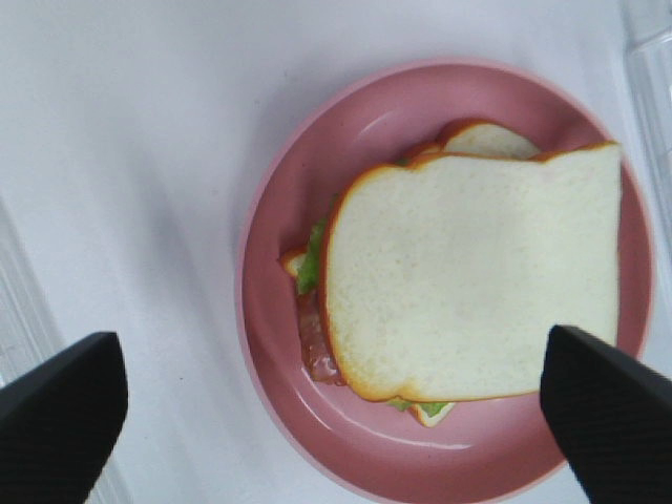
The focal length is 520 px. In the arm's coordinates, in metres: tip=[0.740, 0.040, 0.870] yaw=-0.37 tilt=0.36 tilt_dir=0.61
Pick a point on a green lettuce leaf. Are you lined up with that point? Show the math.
Green lettuce leaf: at (309, 272)
Where the gripper would land: (272, 278)
Gap right in the picture ≈ 0.014 m
Gap up in the picture ≈ 0.005 m
Picture right, in the arm's axes = (cos(yaw), sin(yaw)) = (cos(-0.37), sin(-0.37)) = (0.932, -0.362)
Picture up, in the arm's axes = (-sin(yaw), cos(yaw)) = (0.362, 0.932)
Move = gap right × picture right + gap up × picture up = 0.014 × (0.932, -0.362) + 0.005 × (0.362, 0.932) = (0.015, 0.000) m
New position = tip + move = (0.740, 0.040) + (0.015, 0.000) = (0.755, 0.040) m
Distance to move = √(0.015² + 0.000²) = 0.015 m
Lined up (within 0.02 m)? 0.015 < 0.02, so yes
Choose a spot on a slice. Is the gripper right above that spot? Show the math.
Slice: at (456, 256)
Where the gripper would land: (272, 278)
Gap right in the picture ≈ 0.071 m
Gap up in the picture ≈ 0.014 m
Picture right, in the arm's axes = (cos(yaw), sin(yaw)) = (cos(-0.37), sin(-0.37)) = (0.932, -0.362)
Picture up, in the arm's axes = (-sin(yaw), cos(yaw)) = (0.362, 0.932)
Move = gap right × picture right + gap up × picture up = 0.071 × (0.932, -0.362) + 0.014 × (0.362, 0.932) = (0.071, -0.013) m
New position = tip + move = (0.740, 0.040) + (0.071, -0.013) = (0.811, 0.027) m
Distance to move = √(0.071² + (-0.013)²) = 0.072 m
Lined up (within 0.02 m)? 0.072 ≥ 0.02, so no
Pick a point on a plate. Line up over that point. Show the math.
Plate: at (494, 446)
Where the gripper would land: (272, 278)
Gap right in the picture ≈ 0.115 m
Gap up in the picture ≈ -0.089 m
Picture right, in the arm's axes = (cos(yaw), sin(yaw)) = (cos(-0.37), sin(-0.37)) = (0.932, -0.362)
Picture up, in the arm's axes = (-sin(yaw), cos(yaw)) = (0.362, 0.932)
Move = gap right × picture right + gap up × picture up = 0.115 × (0.932, -0.362) + (-0.089) × (0.362, 0.932) = (0.075, -0.125) m
New position = tip + move = (0.740, 0.040) + (0.075, -0.125) = (0.815, -0.085) m
Distance to move = √(0.075² + (-0.125)²) = 0.146 m
Lined up before the move (within 0.02 m)? 0.146 ≥ 0.02, so no
